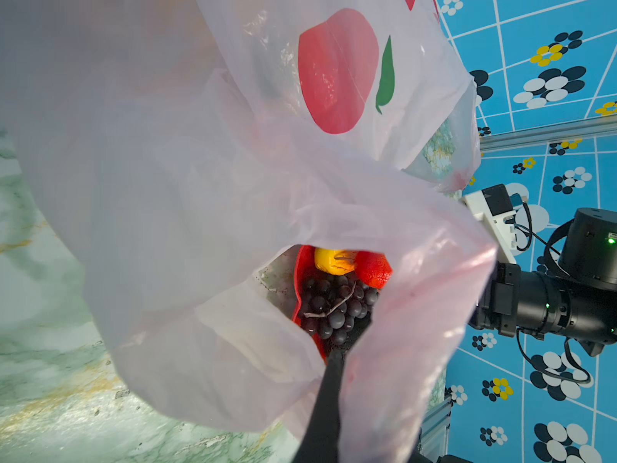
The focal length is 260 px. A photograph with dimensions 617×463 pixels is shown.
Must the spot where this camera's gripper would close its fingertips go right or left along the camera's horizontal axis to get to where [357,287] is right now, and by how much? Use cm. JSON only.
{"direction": "right", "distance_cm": 5.0}

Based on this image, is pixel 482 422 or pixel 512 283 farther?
pixel 482 422

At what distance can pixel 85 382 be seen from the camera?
214 millimetres

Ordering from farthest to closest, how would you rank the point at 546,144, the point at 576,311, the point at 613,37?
the point at 546,144 > the point at 613,37 > the point at 576,311

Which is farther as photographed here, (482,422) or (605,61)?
(482,422)

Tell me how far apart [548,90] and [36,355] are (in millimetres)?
907

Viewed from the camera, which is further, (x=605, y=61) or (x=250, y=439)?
(x=605, y=61)

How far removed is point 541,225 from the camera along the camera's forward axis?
64.9 centimetres

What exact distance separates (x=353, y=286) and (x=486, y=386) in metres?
0.675

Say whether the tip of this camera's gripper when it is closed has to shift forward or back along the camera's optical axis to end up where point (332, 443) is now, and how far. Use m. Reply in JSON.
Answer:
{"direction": "back", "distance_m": 0.035}

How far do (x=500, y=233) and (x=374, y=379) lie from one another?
0.892 feet

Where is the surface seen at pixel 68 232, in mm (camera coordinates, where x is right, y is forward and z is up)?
(-159, 195, 0)

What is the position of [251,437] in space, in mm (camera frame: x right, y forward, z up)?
(-61, 310, -214)

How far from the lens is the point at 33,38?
17.8 centimetres

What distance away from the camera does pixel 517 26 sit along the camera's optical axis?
1.405 ft

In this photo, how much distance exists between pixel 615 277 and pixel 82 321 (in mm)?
434

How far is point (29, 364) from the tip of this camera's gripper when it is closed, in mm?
217

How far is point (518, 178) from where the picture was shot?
709 millimetres

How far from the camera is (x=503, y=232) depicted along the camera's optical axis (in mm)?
263

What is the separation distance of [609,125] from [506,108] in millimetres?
247

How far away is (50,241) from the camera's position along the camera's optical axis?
0.641 ft

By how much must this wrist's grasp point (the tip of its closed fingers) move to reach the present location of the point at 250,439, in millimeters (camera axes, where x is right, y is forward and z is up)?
(-74, 212, -170)

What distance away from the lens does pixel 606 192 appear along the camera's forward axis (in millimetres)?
561

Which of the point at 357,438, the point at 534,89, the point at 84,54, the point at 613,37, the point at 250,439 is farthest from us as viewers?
the point at 534,89

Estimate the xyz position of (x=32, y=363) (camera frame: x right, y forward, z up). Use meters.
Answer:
(-0.178, 0.197, -0.080)

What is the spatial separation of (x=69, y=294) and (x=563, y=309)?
414 millimetres

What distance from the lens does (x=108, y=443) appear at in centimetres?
22.7
